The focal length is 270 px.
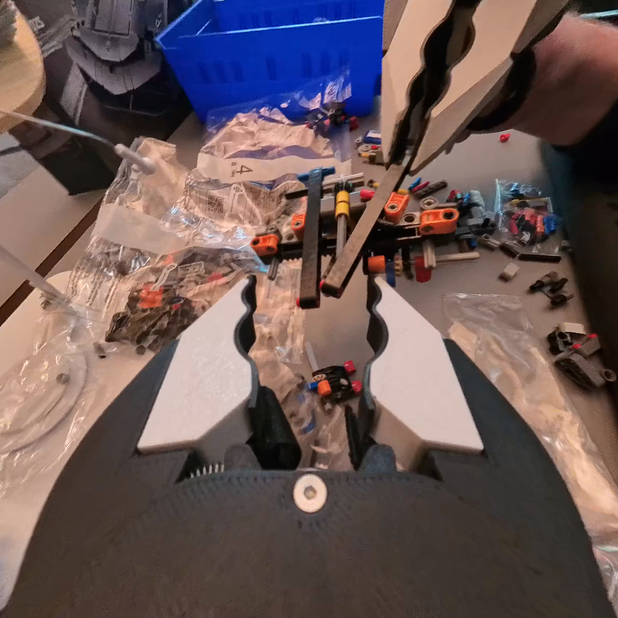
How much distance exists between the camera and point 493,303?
0.218 m

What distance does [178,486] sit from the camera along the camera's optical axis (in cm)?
5.1

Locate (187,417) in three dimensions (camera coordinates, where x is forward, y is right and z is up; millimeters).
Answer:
(67, -30, -27)

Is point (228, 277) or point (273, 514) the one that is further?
point (228, 277)

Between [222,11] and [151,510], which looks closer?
[151,510]

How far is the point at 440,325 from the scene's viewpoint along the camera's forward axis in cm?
21.3

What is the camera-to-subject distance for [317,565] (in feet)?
0.136

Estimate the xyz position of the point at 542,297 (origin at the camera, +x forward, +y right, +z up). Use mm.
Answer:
(216, 190, 9)

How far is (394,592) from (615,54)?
0.337 m

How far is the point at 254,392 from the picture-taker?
0.074 m

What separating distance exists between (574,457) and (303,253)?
17.9 cm

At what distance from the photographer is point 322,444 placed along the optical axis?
17.9cm

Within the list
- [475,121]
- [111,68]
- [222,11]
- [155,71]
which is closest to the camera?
[475,121]

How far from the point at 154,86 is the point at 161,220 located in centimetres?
26.6

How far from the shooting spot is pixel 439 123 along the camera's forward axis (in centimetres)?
13.0

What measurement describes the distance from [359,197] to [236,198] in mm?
190

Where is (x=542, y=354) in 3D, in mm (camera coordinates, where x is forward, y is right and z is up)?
(188, 165, -32)

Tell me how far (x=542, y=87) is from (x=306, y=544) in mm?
312

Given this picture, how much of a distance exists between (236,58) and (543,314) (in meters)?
0.444

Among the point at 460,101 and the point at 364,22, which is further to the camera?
the point at 364,22

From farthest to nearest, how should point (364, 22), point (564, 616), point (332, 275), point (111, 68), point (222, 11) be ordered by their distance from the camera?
point (222, 11) → point (111, 68) → point (364, 22) → point (332, 275) → point (564, 616)

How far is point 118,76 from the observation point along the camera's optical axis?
332 millimetres

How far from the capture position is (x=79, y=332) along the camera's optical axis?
23.0cm
